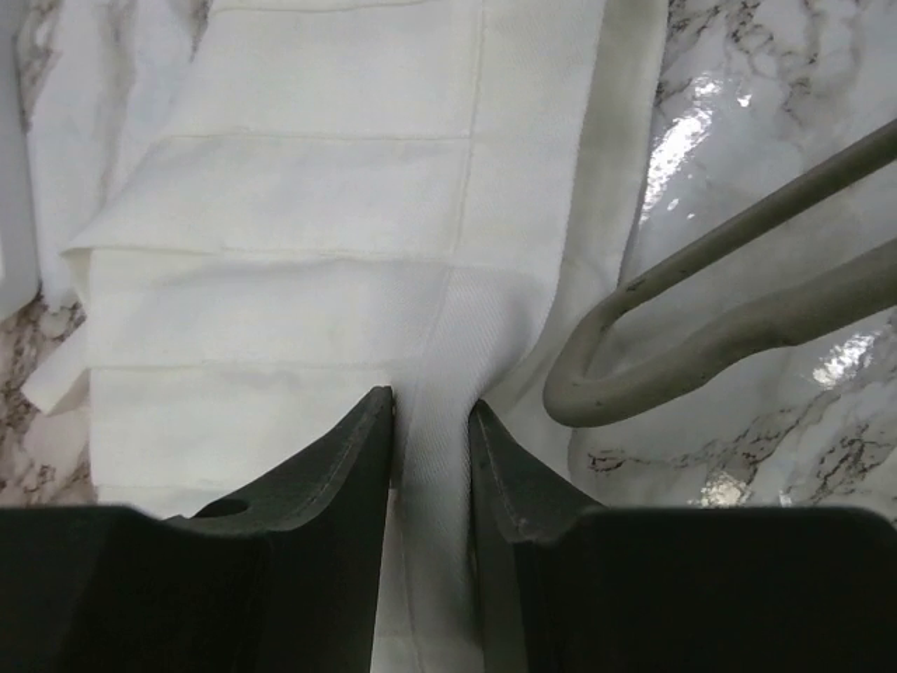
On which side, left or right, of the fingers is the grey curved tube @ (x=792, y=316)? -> right
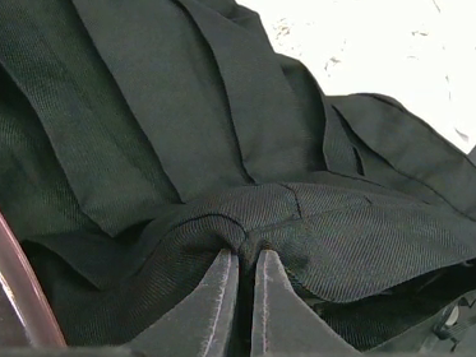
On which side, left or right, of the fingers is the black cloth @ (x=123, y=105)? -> left
